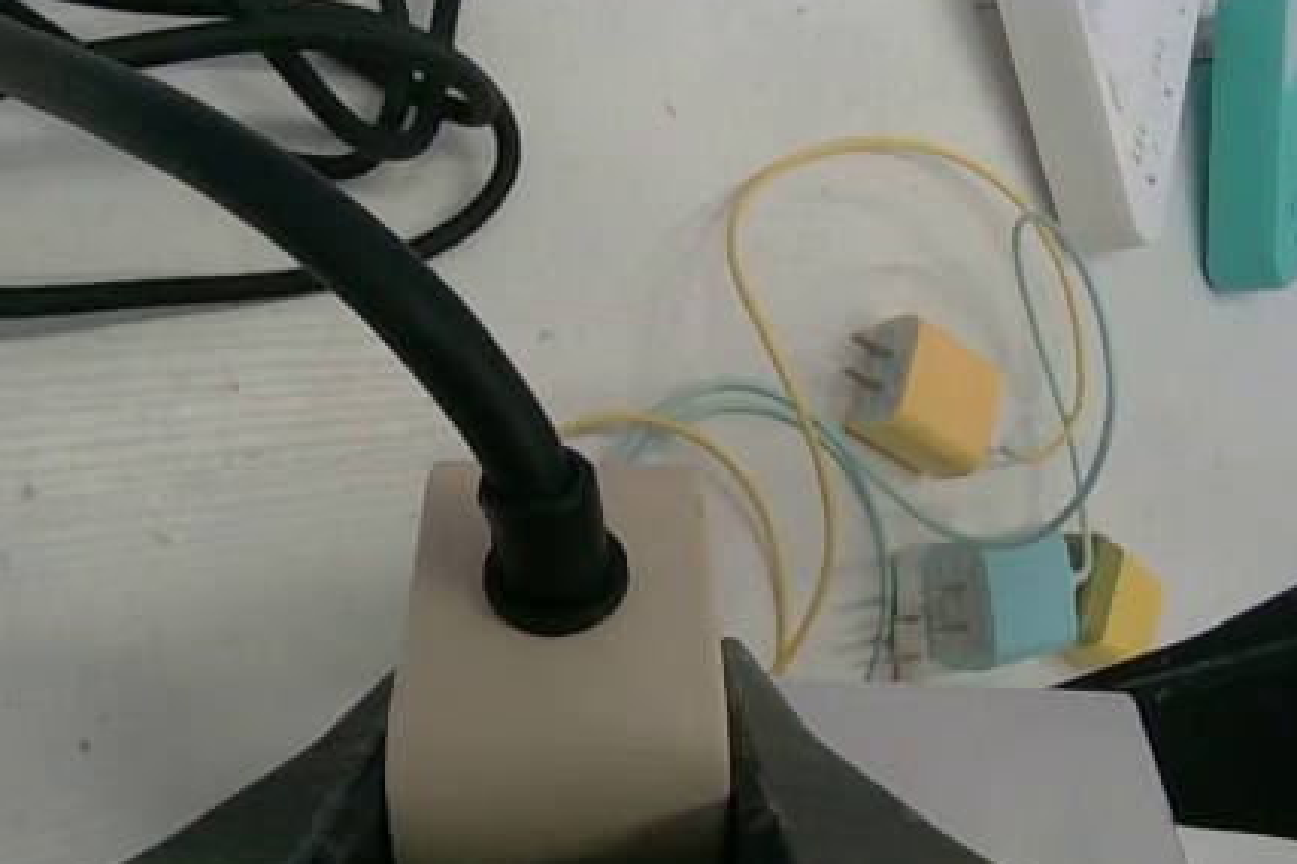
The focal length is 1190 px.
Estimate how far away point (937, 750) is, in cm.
15.9
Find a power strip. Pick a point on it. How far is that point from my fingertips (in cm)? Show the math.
Where the fingertips would meet: at (581, 651), depth ≈ 14.8 cm
Power strip: at (559, 735), depth ≈ 9.8 cm
Ahead = object depth - fingertip depth = 9.8 - 14.8 = -5.0 cm
Right of the fingertips ≈ 0.1 cm
Down from the fingertips ≈ -0.1 cm
Total distance = √(ahead² + right² + down²) = √((-5.0)² + 0.1² + (-0.1)²) = 5.0 cm
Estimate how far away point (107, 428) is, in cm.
27.4
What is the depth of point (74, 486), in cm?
26.8
